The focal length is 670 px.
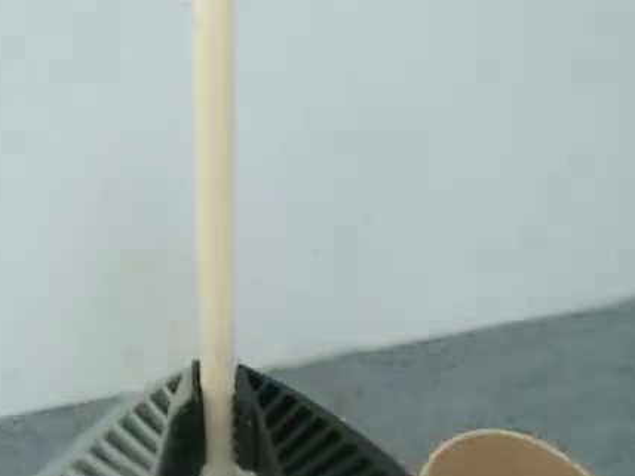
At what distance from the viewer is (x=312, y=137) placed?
443mm

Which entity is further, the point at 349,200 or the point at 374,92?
the point at 349,200

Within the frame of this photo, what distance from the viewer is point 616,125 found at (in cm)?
55.6

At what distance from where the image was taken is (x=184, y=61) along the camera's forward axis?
14.79 inches

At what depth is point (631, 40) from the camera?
1.677ft

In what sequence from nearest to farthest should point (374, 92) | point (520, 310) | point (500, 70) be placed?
point (374, 92) → point (500, 70) → point (520, 310)

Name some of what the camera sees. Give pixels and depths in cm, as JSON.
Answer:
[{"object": "wooden chopstick", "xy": [214, 140], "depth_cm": 9.9}]

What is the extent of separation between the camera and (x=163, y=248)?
44.4 centimetres

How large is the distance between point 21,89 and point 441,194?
30.9 centimetres

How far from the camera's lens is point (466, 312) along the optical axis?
24.48 inches

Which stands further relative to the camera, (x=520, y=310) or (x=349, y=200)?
(x=520, y=310)

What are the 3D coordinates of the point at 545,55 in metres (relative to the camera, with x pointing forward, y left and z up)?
(0.486, -0.156, 0.125)

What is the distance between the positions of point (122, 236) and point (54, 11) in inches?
5.74

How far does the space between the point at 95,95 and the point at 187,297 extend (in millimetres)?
168

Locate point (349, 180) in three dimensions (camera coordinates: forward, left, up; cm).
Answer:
(47.8, -2.2, 4.1)

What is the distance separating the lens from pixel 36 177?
1.237 ft

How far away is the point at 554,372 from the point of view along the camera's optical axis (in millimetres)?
606

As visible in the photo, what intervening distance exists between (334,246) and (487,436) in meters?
0.25
